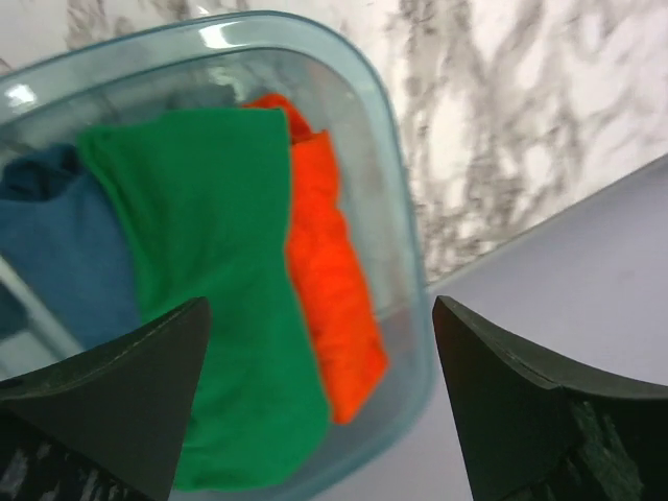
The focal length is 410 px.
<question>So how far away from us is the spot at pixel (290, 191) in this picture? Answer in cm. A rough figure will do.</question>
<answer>About 22 cm from the camera.</answer>
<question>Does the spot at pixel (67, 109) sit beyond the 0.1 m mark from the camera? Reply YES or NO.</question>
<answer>YES</answer>
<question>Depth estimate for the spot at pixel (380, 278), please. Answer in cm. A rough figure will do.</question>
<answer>Roughly 39 cm from the viewpoint.</answer>
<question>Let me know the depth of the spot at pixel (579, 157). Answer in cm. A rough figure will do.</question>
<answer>Roughly 43 cm from the viewpoint.</answer>
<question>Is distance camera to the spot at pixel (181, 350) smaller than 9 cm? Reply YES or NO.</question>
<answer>NO</answer>
